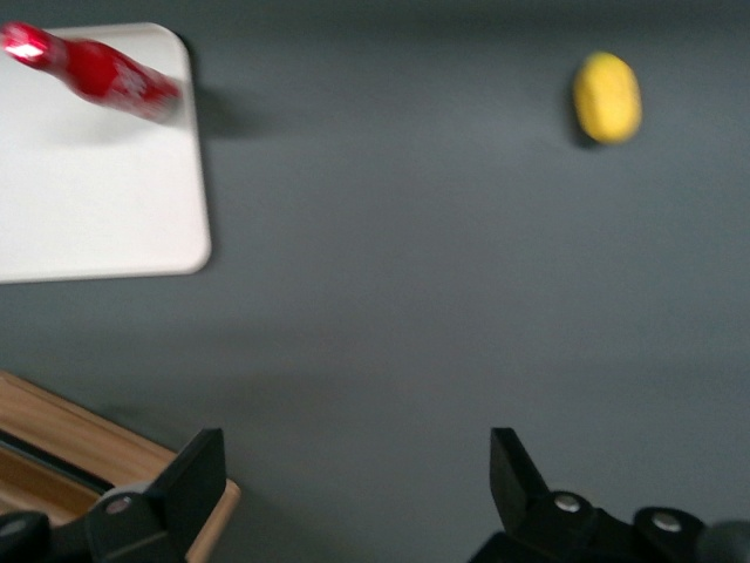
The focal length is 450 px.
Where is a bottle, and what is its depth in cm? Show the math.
Pixel: (99, 69)
Opposite edges: (76, 94), (102, 42)
Size in pixels = sqrt((102 - 76)^2 + (94 - 42)^2) = 58 px
True size ≈ 4.9 cm
Distance from the camera = focal length * true size / size in pixels = 450 * 4.9 / 58 = 38.0 cm
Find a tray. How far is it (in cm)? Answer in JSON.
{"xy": [107, 212], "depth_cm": 51.6}
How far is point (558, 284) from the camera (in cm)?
53.3
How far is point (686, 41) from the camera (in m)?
0.486
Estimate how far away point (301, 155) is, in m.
0.507
